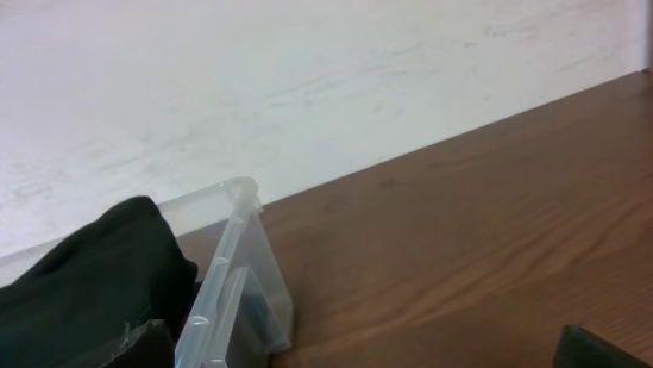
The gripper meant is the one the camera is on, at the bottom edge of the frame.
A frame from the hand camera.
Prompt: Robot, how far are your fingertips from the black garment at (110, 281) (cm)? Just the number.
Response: 24.4

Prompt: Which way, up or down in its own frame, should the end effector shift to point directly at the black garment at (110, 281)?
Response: down

